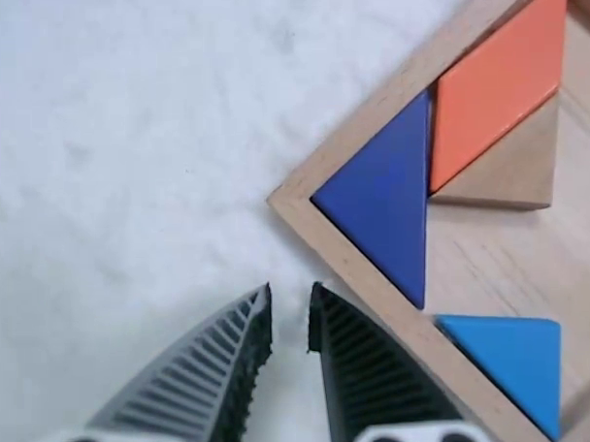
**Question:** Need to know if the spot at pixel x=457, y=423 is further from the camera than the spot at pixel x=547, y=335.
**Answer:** No

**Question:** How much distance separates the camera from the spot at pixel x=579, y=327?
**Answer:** 13 cm

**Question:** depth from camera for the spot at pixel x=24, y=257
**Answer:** 15 cm

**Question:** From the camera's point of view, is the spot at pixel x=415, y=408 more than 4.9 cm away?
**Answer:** Yes

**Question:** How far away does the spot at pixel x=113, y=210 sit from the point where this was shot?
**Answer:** 15 cm

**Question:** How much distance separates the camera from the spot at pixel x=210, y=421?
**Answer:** 8 cm

